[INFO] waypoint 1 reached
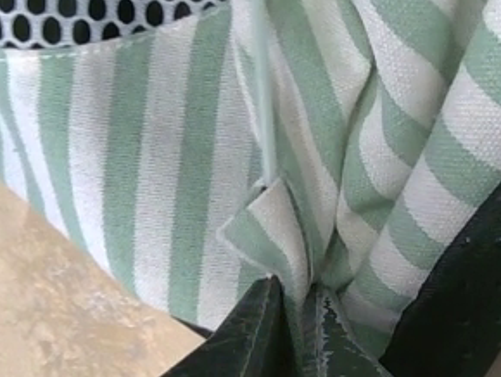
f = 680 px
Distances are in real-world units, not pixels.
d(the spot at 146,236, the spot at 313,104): 5.5 centimetres
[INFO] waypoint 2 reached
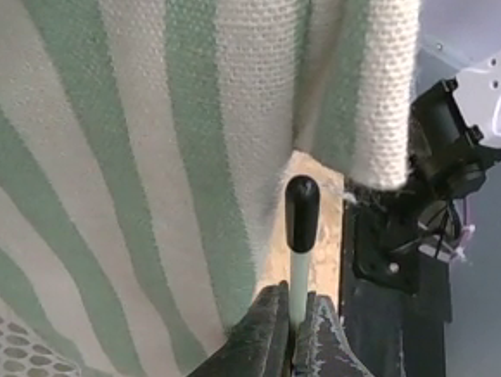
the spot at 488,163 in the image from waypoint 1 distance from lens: 11.2 centimetres
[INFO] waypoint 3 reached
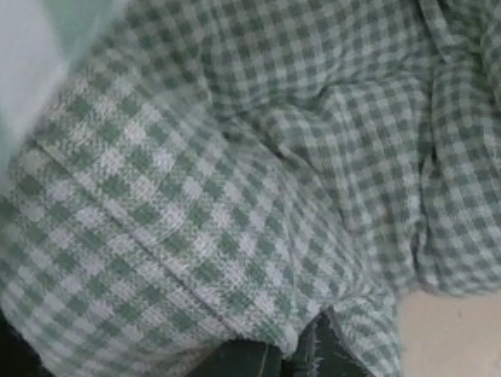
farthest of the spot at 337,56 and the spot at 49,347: the spot at 337,56
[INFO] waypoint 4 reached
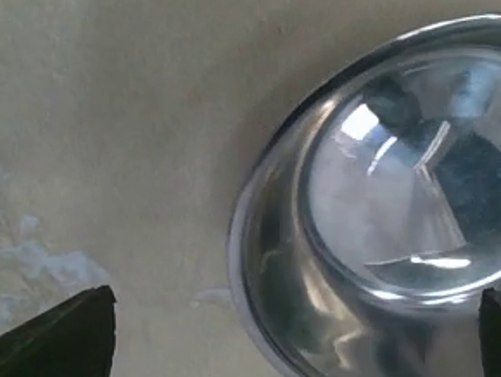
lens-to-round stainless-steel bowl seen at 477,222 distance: 19.2 centimetres
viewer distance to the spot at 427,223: 19.2 centimetres
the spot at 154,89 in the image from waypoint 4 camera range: 17.3 centimetres
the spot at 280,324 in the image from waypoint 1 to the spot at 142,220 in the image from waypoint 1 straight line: 5.0 centimetres
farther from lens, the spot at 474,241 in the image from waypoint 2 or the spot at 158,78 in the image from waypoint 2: the spot at 474,241 in the image from waypoint 2
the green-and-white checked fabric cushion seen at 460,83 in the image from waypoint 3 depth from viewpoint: 19.5 centimetres
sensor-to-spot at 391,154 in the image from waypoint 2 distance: 7.3 centimetres
